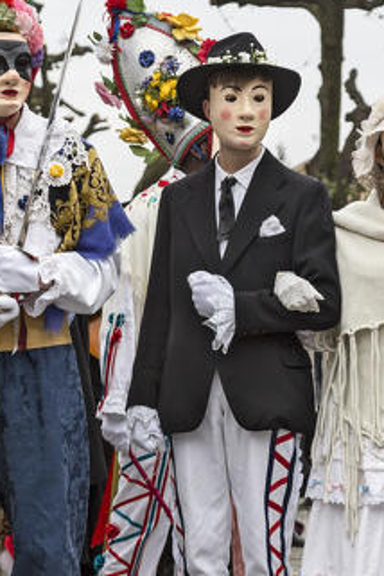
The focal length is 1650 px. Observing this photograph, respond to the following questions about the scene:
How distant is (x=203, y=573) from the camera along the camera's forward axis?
516cm

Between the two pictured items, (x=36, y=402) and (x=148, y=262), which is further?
(x=148, y=262)

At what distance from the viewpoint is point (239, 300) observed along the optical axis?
500 centimetres

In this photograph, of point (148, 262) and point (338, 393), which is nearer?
point (338, 393)

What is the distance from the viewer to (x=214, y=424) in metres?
5.12

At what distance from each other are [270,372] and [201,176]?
74 centimetres

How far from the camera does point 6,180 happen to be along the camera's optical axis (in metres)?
4.99

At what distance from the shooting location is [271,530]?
16.6ft

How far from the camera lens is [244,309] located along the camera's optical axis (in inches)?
196

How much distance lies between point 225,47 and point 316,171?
1045cm

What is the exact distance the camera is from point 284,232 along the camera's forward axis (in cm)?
513

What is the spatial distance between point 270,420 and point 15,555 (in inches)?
33.8

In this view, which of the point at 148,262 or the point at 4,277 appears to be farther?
the point at 148,262

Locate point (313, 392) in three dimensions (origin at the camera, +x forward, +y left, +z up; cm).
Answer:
(517, -38, -33)

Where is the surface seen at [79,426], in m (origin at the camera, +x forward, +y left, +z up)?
(4.99, 0.34, -0.42)

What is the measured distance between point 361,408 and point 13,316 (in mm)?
1113

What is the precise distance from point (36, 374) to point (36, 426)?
6.2 inches

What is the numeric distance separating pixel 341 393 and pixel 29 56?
4.63 feet

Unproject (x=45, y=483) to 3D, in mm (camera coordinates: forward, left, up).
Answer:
(4806, 426, -570)

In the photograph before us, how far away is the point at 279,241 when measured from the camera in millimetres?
5129

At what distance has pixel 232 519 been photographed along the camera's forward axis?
5424 mm
